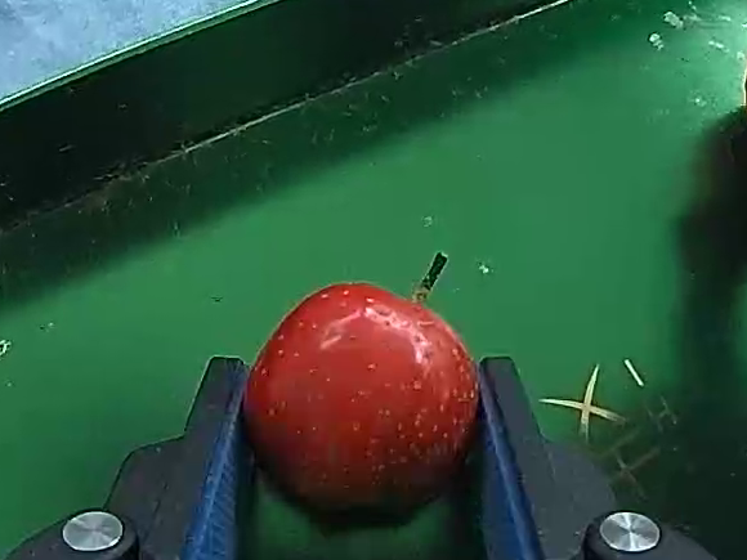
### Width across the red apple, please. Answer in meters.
~0.031 metres

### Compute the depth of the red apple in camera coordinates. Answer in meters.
~0.098 metres

